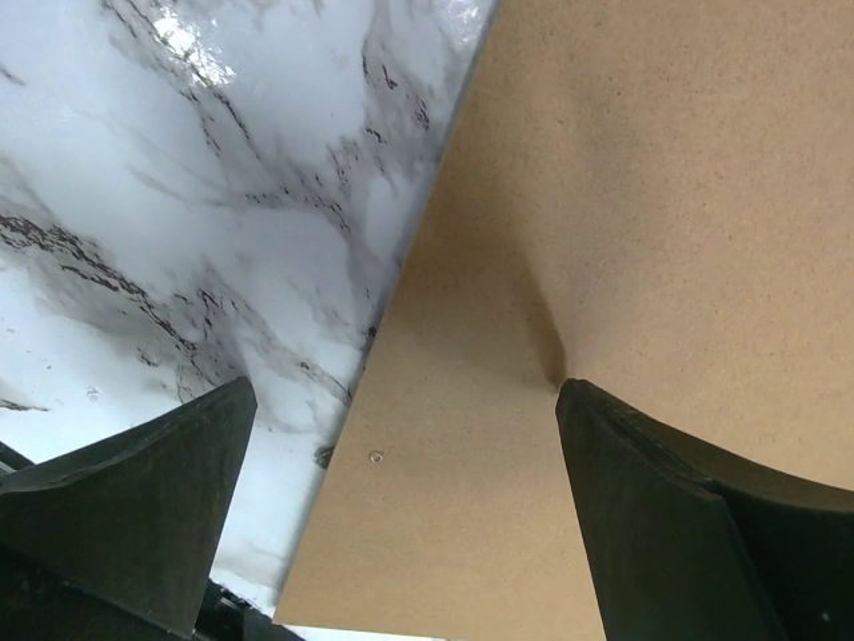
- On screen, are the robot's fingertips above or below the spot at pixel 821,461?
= above
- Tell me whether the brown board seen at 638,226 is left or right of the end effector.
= right
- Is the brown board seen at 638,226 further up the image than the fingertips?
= yes
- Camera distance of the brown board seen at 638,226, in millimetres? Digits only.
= 136
